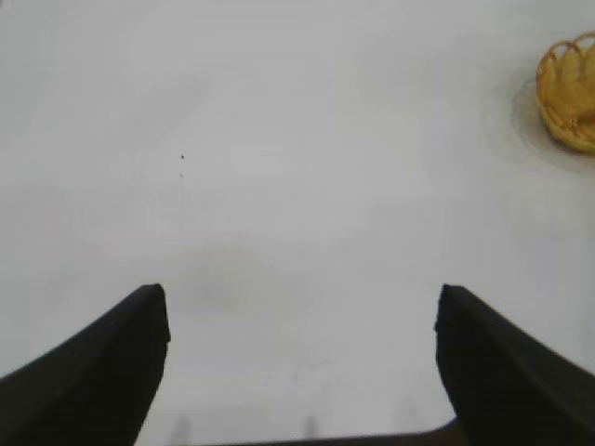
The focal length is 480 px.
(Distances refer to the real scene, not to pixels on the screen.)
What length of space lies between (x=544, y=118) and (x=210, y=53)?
0.993 feet

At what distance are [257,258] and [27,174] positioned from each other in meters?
0.201

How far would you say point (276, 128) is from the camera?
421 mm

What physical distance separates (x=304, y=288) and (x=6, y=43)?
14.63 inches

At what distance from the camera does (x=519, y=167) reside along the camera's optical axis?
16.08 inches

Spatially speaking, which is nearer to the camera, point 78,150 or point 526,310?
point 526,310

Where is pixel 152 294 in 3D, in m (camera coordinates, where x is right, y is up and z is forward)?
(-0.035, -0.019, 0.112)

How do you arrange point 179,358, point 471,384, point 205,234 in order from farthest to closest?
point 205,234
point 179,358
point 471,384

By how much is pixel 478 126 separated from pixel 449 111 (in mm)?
29

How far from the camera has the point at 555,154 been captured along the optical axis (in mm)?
415

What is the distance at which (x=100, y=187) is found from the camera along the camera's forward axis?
0.386 metres

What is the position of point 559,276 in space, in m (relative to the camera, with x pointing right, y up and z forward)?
(0.190, -0.049, 0.359)

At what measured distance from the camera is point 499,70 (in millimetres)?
465

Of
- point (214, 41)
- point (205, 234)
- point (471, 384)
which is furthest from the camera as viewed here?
point (214, 41)

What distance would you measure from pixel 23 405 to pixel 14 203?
0.359 metres

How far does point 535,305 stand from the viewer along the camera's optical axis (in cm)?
34.8

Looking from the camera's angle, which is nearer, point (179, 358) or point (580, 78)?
point (179, 358)

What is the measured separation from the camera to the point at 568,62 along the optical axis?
416 mm

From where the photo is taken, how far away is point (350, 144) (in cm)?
41.6

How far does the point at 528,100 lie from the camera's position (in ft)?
1.463

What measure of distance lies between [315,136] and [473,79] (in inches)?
6.55

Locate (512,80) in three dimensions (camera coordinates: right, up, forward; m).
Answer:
(0.198, 0.124, 0.458)

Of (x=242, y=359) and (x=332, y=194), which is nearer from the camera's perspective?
(x=242, y=359)
